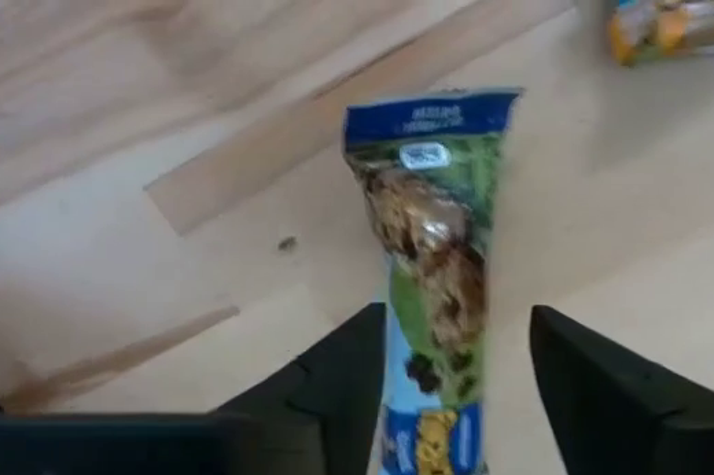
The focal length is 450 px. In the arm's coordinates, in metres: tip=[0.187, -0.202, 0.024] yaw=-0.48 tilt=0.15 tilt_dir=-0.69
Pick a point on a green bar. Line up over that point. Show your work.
Green bar: at (429, 275)
Where the gripper would land: (465, 328)
Gap right in the picture ≈ -0.009 m
Gap up in the picture ≈ 0.018 m
Picture right, in the arm's axes = (cos(yaw), sin(yaw)) = (cos(-0.48), sin(-0.48)) = (0.887, -0.462)
Picture up, in the arm's axes = (-sin(yaw), cos(yaw)) = (0.462, 0.887)
Move = gap right · picture right + gap up · picture up = -0.009 · (0.887, -0.462) + 0.018 · (0.462, 0.887) = (0.000, 0.020) m
New position = tip + move = (0.187, -0.202) + (0.000, 0.020) = (0.187, -0.182) m
Distance to move = √(0.000² + 0.020²) = 0.02000 m
Already lined up (within 0.02 m)? 0.02000 ≥ 0.02, so no
